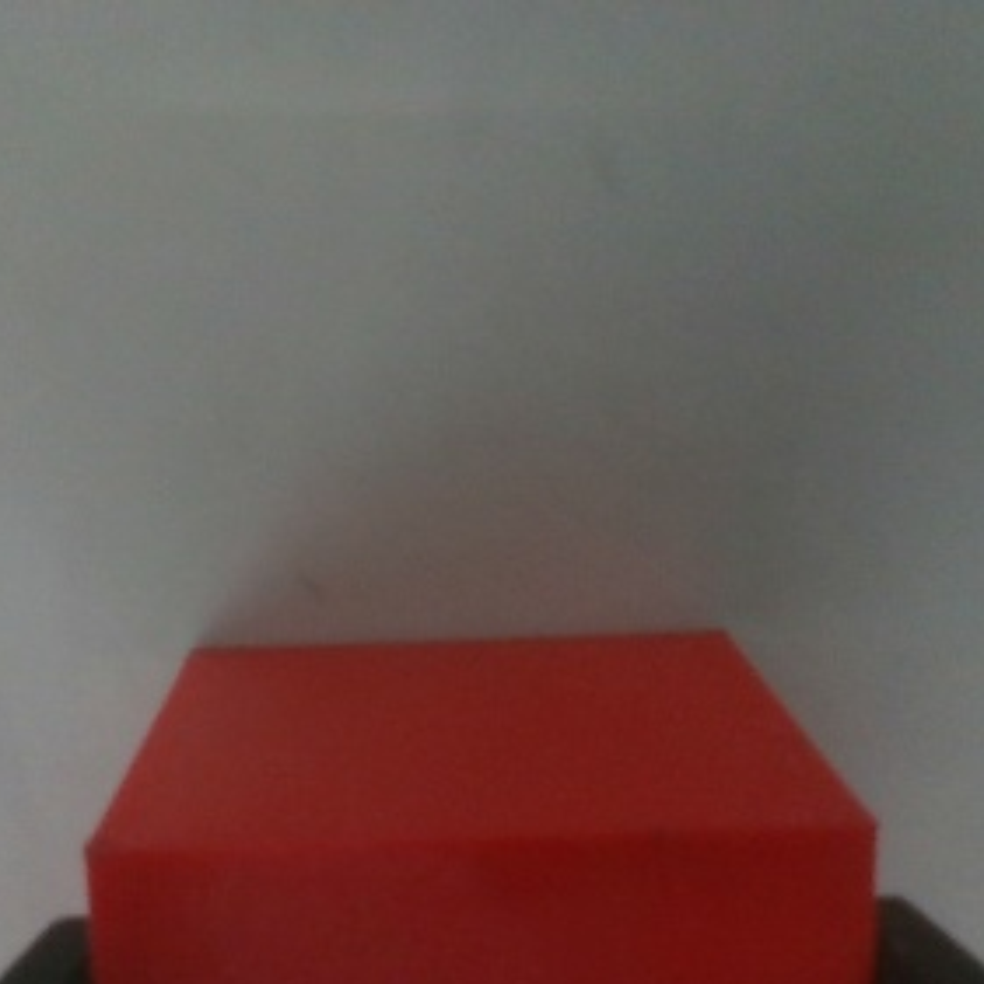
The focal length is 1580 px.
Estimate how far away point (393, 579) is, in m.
0.149
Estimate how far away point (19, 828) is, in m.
0.155
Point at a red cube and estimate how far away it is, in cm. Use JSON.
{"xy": [484, 922], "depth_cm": 10.4}
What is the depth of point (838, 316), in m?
0.144
